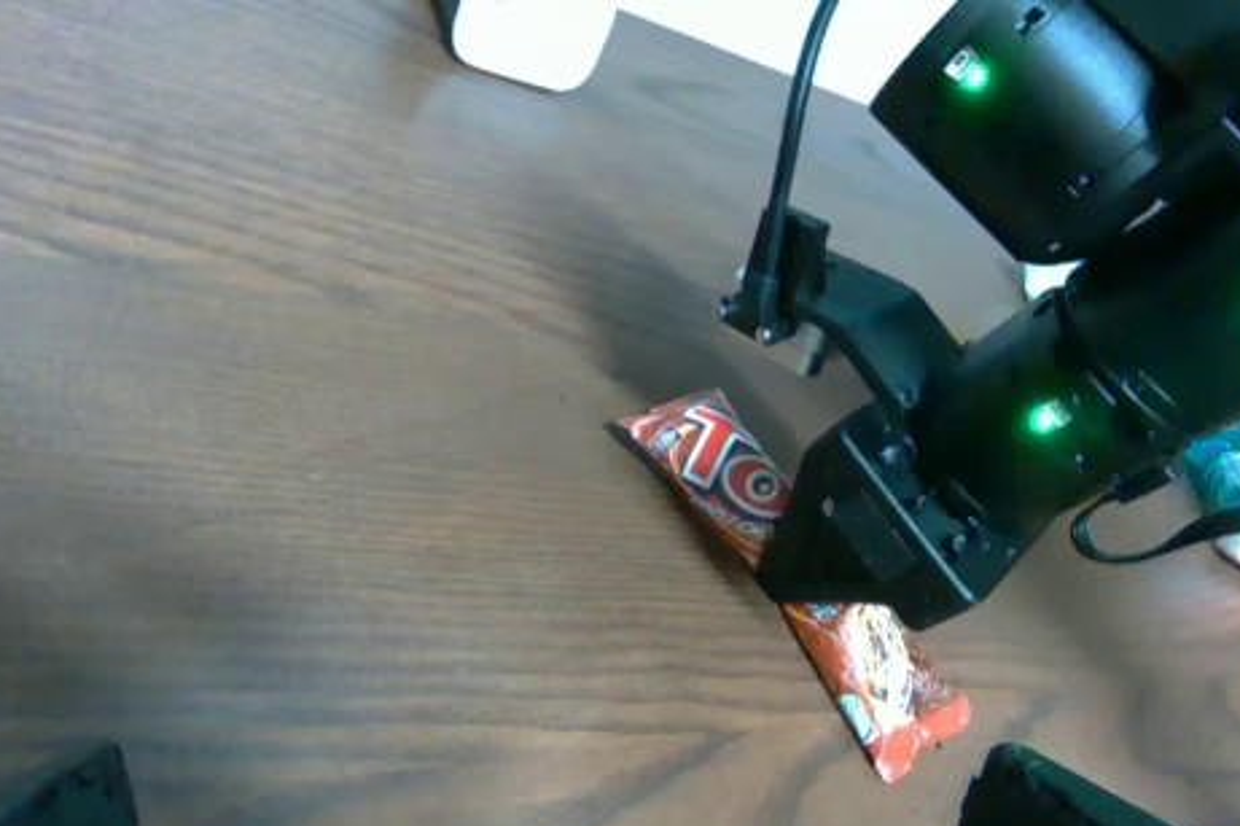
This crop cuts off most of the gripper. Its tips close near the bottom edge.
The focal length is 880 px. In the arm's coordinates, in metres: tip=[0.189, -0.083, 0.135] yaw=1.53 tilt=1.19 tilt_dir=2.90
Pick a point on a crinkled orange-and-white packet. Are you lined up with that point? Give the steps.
Crinkled orange-and-white packet: pixel (899, 703)
Spot straight below the gripper: below the image
Offset right in the image ≈ 0.219 m
Offset up in the image ≈ 0.112 m
Image right, in the arm's axes = (cos(yaw), sin(yaw)) = (cos(1.53), sin(1.53)) = (0.041, 0.999)
Image up, in the arm's axes = (-sin(yaw), cos(yaw)) = (-0.999, 0.041)
Move = offset right * image right + offset up * image up = 0.219 * (0.041, 0.999) + 0.112 * (-0.999, 0.041) = (-0.103, 0.223) m
New position = tip + move = (0.189, -0.083) + (-0.103, 0.223) = (0.086, 0.140) m
Distance to move = sqrt((-0.103)^2 + 0.223^2) = 0.246 m
Lined up (within 0.02 m)? 0.246 >= 0.02, so no
